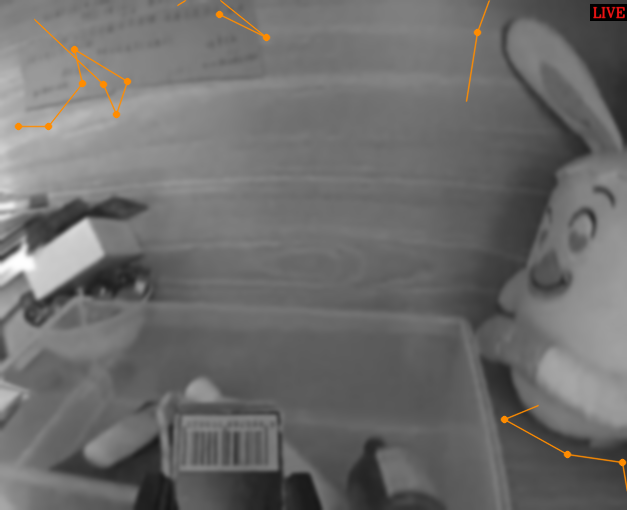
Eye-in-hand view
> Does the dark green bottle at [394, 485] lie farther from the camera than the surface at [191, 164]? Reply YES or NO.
NO
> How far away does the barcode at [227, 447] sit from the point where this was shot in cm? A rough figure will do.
11 cm
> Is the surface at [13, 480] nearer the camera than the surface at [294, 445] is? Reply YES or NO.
YES
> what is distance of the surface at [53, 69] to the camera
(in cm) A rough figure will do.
36 cm
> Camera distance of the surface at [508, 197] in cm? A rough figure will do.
37 cm
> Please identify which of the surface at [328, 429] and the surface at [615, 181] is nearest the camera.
The surface at [615, 181]
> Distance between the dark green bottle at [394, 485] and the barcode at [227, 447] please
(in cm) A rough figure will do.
11 cm
